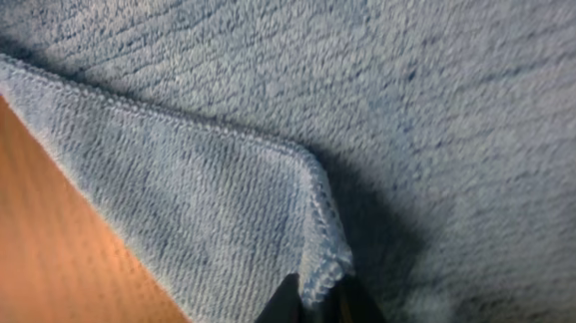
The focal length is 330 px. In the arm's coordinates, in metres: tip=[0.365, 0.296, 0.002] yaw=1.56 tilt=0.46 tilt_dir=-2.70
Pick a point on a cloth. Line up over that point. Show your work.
Cloth: pixel (455, 101)
Spot straight below the gripper: (315, 296)
Error right in the picture ≈ 0.038 m
Error up in the picture ≈ 0.057 m
Picture right, in the arm's axes = (cos(yaw), sin(yaw)) = (cos(1.56), sin(1.56)) = (0.011, 1.000)
Picture up, in the arm's axes = (-sin(yaw), cos(yaw)) = (-1.000, 0.011)
Move = error right × picture right + error up × picture up = 0.038 × (0.011, 1.000) + 0.057 × (-1.000, 0.011) = (-0.057, 0.039) m
New position = tip + move = (0.365, 0.296) + (-0.057, 0.039) = (0.308, 0.335) m
Length of the move = √((-0.057)² + 0.039²) = 0.069 m
Lined up before moving (within 0.02 m)? 0.069 ≥ 0.02, so no
